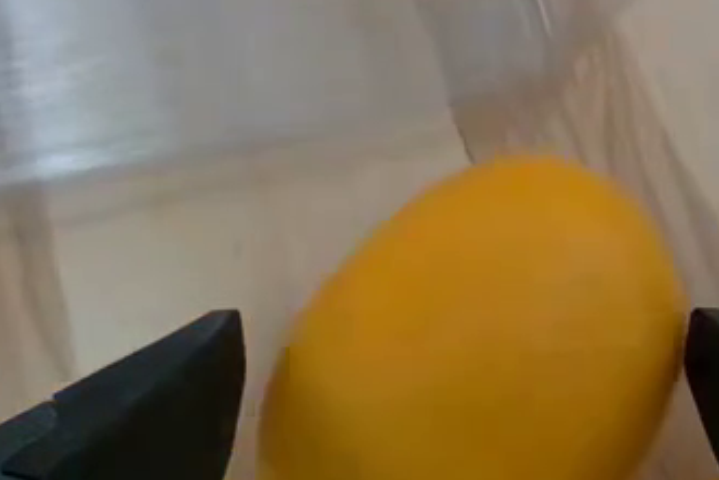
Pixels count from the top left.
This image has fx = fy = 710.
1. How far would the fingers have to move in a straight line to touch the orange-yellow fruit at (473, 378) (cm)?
About 1.0cm.
